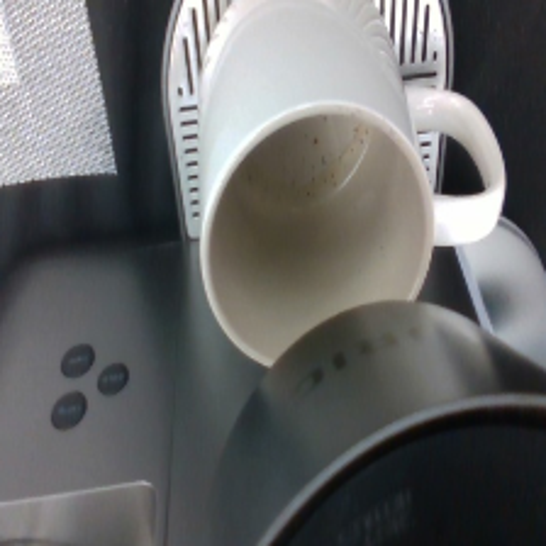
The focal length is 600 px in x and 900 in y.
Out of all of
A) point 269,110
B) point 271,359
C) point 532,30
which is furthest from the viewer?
point 532,30

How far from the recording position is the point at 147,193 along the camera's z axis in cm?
35.2

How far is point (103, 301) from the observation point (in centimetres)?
32.5

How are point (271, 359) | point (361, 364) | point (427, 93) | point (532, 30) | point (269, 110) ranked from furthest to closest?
point (532, 30) → point (427, 93) → point (271, 359) → point (269, 110) → point (361, 364)

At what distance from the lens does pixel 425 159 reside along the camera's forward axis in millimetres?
335

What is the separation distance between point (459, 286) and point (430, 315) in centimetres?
18.4

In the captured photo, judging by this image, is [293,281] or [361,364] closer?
[361,364]

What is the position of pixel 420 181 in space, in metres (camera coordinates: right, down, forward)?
(0.054, -0.024, 0.234)

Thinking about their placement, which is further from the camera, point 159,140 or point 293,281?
point 159,140

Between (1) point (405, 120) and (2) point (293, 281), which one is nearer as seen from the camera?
(1) point (405, 120)

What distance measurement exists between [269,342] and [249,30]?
94 mm

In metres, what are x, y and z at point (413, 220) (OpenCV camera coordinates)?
(0.057, -0.015, 0.259)

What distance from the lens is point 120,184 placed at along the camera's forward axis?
34.9 centimetres

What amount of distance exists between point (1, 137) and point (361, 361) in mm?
279

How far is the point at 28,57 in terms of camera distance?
317 millimetres

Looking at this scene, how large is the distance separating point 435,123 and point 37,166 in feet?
0.721

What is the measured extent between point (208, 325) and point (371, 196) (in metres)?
0.095

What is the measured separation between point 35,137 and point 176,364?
4.90 inches

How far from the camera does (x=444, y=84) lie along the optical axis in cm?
31.5

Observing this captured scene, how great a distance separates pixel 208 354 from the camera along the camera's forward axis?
298 mm

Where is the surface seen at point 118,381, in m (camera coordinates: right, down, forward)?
(-0.079, 0.035, 0.292)

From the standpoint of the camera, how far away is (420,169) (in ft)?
0.756

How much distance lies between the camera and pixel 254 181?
321 mm
